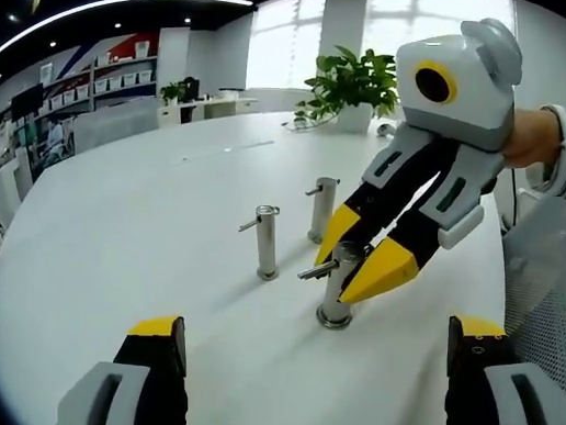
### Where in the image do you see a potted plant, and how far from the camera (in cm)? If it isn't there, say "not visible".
(351, 81), 73.5 cm

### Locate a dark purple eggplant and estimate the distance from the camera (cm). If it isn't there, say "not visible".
not visible

